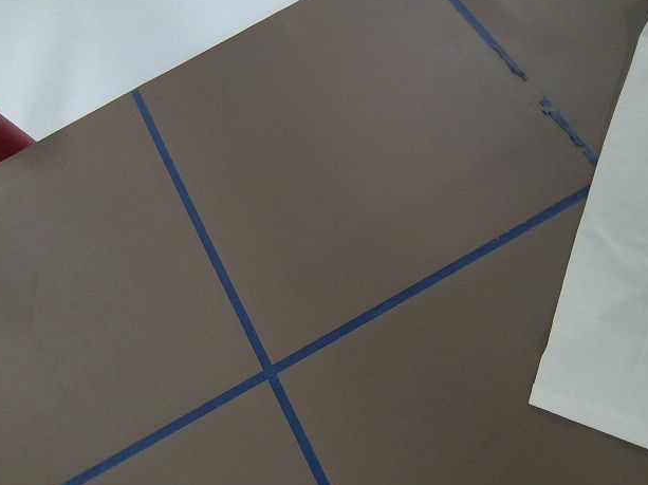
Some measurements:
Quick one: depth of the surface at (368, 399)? 47.1 cm.
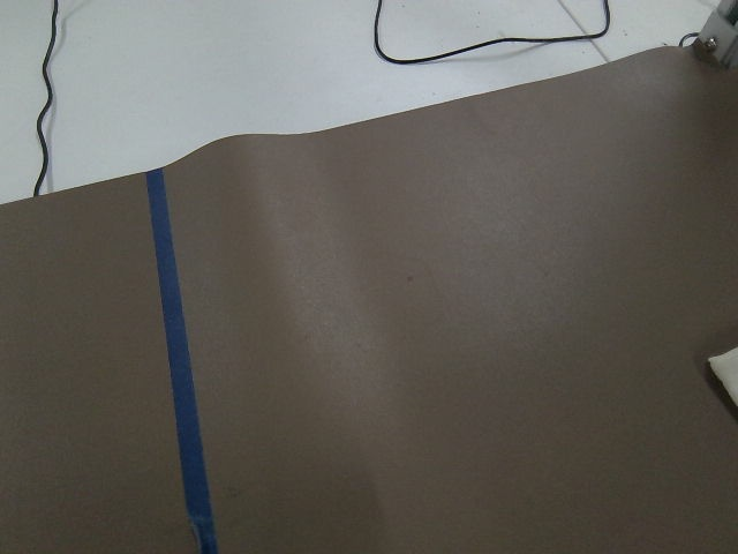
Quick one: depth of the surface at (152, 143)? 47.8 cm.
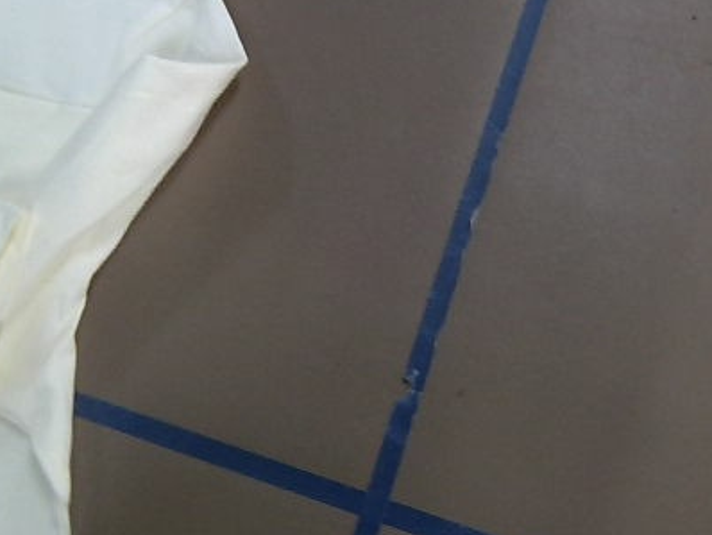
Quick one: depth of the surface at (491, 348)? 36.5 cm.
